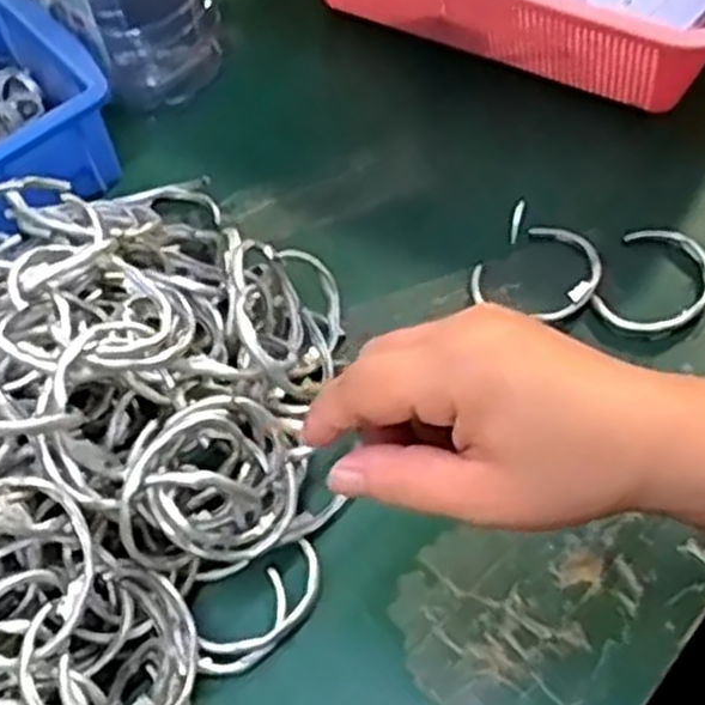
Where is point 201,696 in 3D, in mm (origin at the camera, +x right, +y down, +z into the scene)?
(-62, 141, 381)

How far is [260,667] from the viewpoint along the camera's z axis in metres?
0.388

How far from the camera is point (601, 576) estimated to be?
398mm

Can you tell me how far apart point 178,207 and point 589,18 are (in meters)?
0.245

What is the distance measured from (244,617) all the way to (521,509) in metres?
0.158

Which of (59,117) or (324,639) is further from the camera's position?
(59,117)

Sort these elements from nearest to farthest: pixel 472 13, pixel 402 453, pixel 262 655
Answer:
pixel 402 453 → pixel 262 655 → pixel 472 13

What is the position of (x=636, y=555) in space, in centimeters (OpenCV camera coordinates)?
(12.0, 8.6, 39.8)

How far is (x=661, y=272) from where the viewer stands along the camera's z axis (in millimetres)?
481

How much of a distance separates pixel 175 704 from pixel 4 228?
0.229m

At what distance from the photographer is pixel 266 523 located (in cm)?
38.6

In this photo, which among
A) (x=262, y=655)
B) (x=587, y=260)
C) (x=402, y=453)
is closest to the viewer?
(x=402, y=453)

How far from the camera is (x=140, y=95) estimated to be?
57.1 cm

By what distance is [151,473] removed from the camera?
358mm

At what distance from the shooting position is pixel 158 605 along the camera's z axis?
37.6 cm

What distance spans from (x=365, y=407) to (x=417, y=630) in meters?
0.136

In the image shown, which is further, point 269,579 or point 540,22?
point 540,22

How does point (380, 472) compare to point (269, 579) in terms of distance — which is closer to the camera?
point (380, 472)

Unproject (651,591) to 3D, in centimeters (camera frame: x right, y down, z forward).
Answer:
(12.4, 10.0, 39.4)

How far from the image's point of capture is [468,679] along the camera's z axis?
0.379 metres

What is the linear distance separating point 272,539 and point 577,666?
13.3cm

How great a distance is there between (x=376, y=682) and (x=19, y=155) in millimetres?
327

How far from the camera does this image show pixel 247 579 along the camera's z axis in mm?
406
